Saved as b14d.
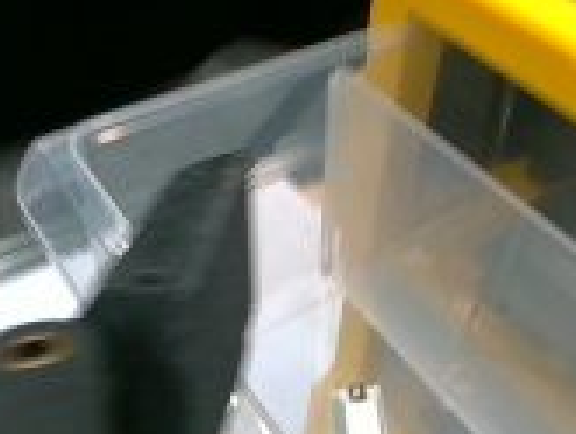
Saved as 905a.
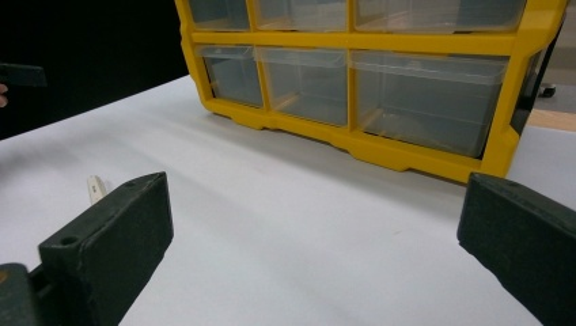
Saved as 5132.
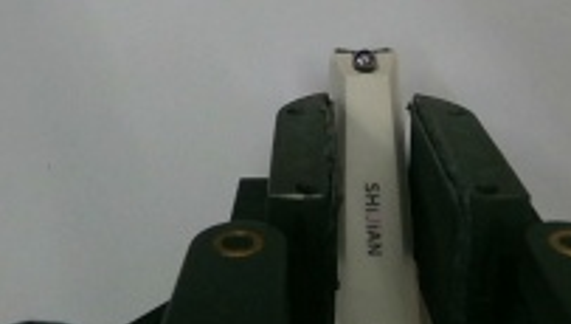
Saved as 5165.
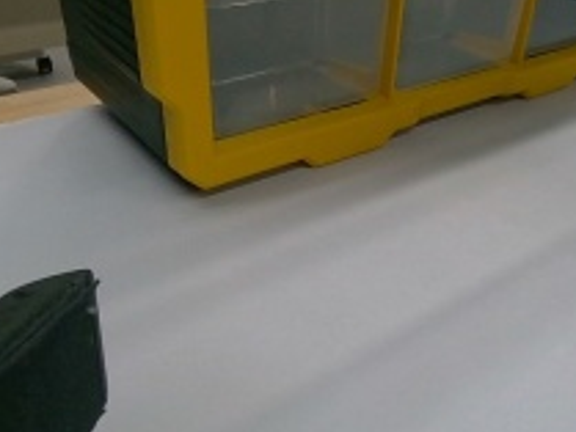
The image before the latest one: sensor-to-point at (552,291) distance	6 centimetres
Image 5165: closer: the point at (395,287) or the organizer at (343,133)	The point at (395,287)
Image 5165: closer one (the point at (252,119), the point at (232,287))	The point at (232,287)
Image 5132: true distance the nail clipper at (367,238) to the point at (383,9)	7 centimetres
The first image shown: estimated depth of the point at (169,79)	173 centimetres
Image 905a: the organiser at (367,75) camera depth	26 centimetres
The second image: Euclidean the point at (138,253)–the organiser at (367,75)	24 centimetres
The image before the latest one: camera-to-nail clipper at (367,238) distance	8 centimetres
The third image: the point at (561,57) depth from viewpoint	12 centimetres
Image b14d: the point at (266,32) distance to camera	179 centimetres
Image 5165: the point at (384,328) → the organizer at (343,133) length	13 centimetres
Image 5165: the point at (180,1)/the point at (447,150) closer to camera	The point at (180,1)
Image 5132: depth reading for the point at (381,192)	9 centimetres
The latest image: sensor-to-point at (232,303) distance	23 centimetres
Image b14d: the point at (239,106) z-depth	18 centimetres
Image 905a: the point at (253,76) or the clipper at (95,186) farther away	The point at (253,76)
